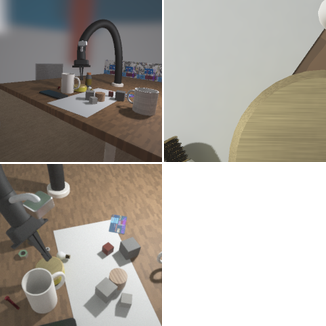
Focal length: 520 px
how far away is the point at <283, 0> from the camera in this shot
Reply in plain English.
26.9 cm from the camera.
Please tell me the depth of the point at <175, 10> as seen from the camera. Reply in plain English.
Its depth is about 27.7 cm.
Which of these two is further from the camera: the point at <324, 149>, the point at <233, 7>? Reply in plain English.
Looks like the point at <233, 7>.
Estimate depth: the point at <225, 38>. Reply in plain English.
Its depth is about 27.2 cm.
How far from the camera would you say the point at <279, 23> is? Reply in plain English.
That's 26.8 cm.
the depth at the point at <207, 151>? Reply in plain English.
Its depth is about 26.8 cm.
